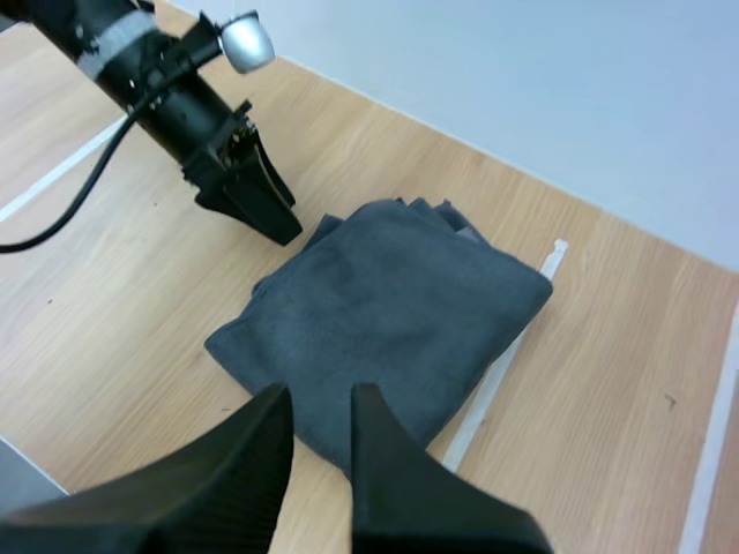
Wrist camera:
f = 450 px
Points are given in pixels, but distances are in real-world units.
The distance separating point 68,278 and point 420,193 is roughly 322 millimetres.
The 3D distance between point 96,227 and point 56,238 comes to 34 millimetres.
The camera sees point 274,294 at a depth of 348 millimetres.
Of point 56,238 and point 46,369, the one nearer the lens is point 46,369.
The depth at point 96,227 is 401 millimetres.
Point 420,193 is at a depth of 436 millimetres.
